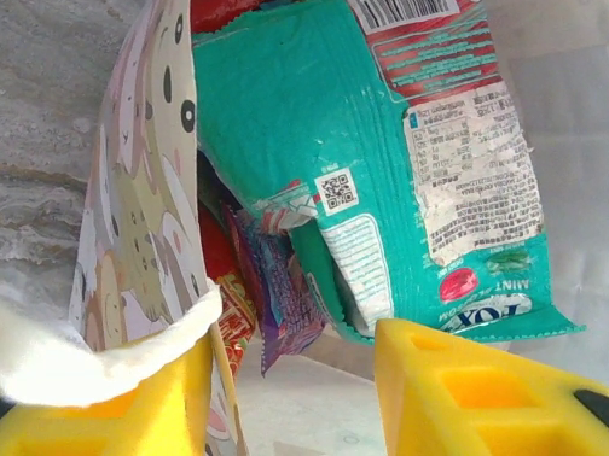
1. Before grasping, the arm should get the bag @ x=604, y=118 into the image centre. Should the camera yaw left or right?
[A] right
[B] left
[A]
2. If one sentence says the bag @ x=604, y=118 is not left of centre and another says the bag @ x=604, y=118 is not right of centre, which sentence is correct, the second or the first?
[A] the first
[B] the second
[A]
